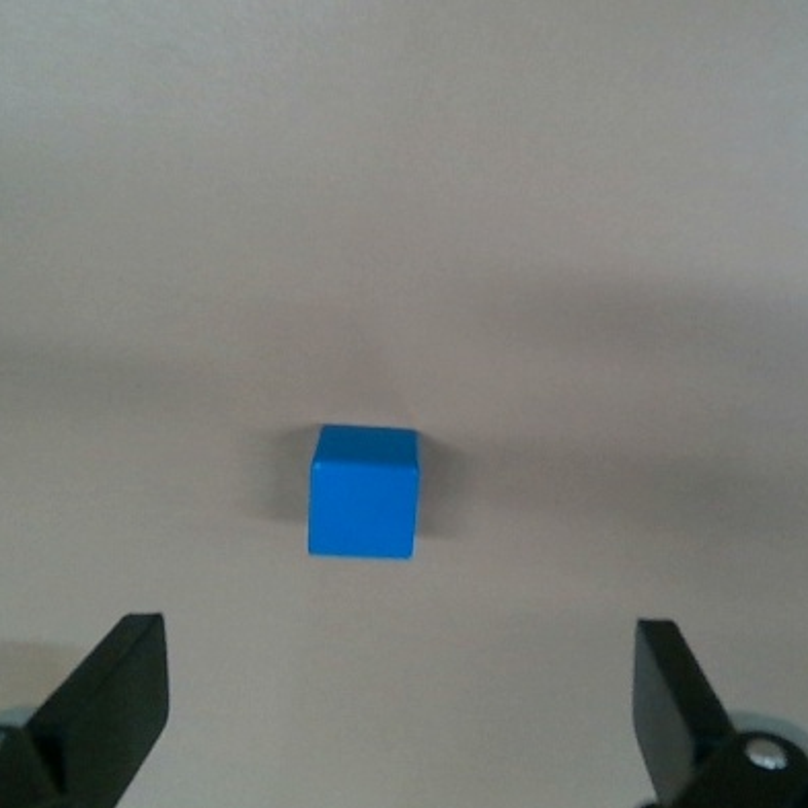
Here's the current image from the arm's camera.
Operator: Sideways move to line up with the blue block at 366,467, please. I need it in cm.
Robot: Left by 3.1 centimeters.
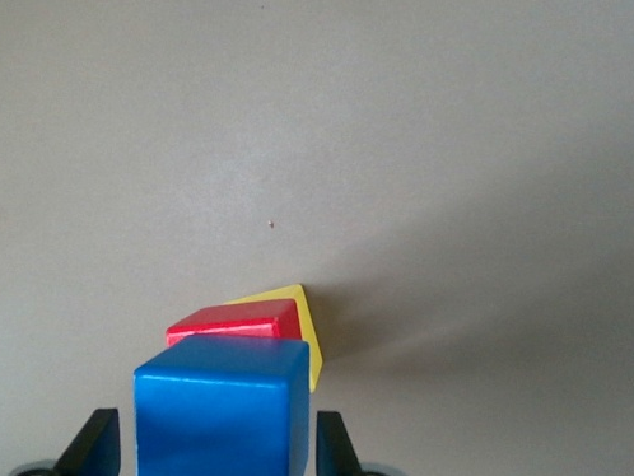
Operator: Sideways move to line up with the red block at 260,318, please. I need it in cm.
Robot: Right by 1.4 centimeters.
